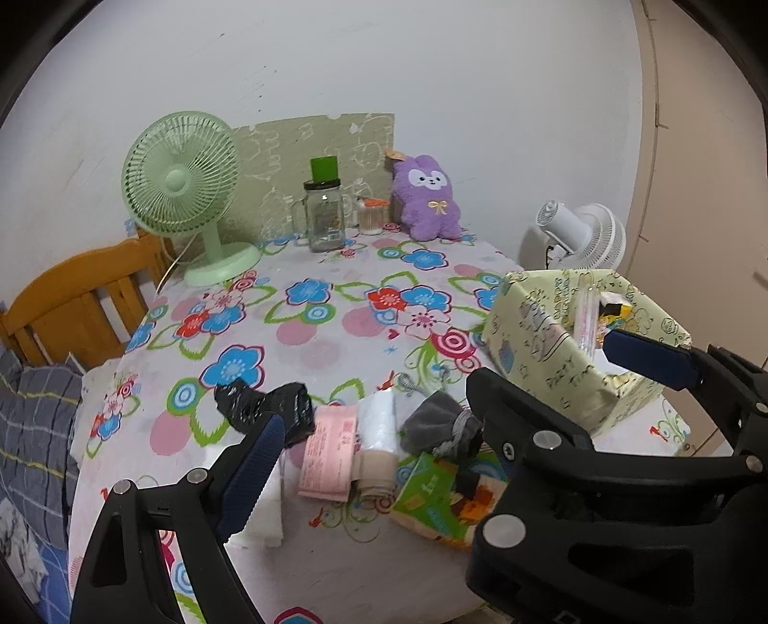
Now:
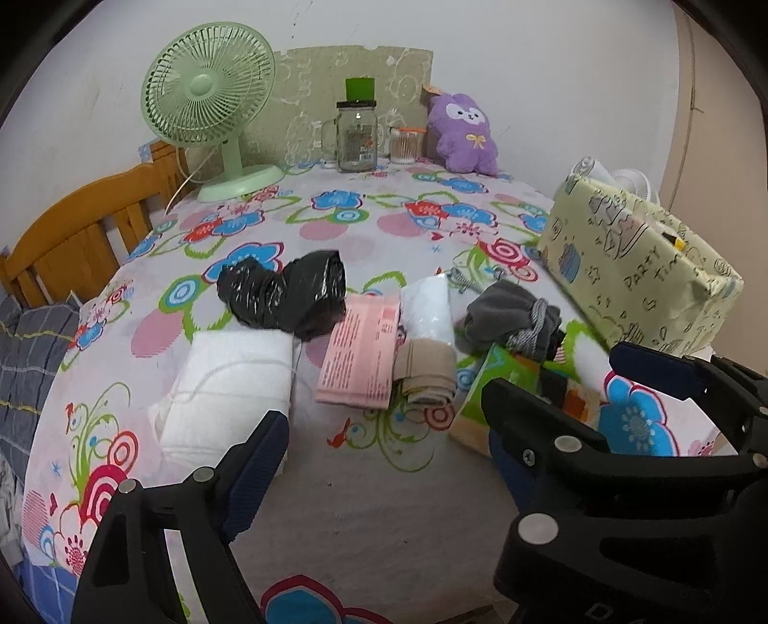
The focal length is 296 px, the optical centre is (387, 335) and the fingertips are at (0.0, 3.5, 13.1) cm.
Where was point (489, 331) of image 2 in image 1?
[419, 443]
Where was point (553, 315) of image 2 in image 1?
[472, 425]
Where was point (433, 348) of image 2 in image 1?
[378, 457]
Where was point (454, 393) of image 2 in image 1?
[394, 489]
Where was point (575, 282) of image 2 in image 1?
[511, 373]
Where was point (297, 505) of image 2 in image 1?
[291, 564]
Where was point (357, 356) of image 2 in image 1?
[325, 464]
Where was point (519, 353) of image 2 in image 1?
[443, 457]
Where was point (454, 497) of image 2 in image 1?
[393, 559]
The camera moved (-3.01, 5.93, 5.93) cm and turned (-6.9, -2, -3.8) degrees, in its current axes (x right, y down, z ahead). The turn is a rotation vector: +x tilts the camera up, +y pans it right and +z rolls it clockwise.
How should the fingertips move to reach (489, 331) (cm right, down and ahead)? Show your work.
In image 1: (419, 443)
Lens distortion: too large to triangulate
Depth by eye ≈ 16.0 cm
Right of the camera ≈ 5.8 cm
Down from the camera ≈ -0.2 cm
From the fingertips = (right, down, depth) - fingertips = (5.8, -0.2, 16.0) - (0.0, 3.5, 13.1) = (5.8, -3.7, 2.9) cm
Between the fingers? no
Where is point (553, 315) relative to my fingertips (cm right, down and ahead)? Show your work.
In image 1: (472, 425)
Lens distortion: too large to triangulate
Depth by eye ≈ 15.6 cm
Right of the camera ≈ 9.9 cm
Down from the camera ≈ -1.2 cm
From the fingertips = (right, down, depth) - fingertips = (9.9, -1.2, 15.6) - (0.0, 3.5, 13.1) = (9.9, -4.7, 2.5) cm
Between the fingers? no
